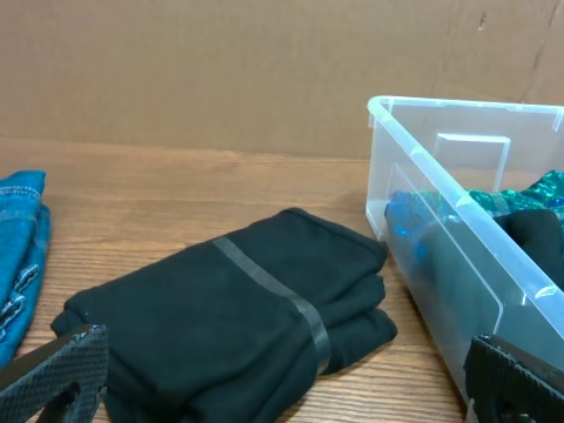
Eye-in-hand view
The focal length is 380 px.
camera-to-spot at pixel (140,257) distance	0.375 meters.
camera-to-spot at pixel (501,142) distance	0.449 meters.
camera-to-spot at pixel (135,326) distance	0.239 meters.
camera-to-spot at pixel (393,141) distance	0.349 meters.
camera-to-spot at pixel (530,141) distance	0.454 meters.
camera-to-spot at pixel (465,239) distance	0.239 meters.
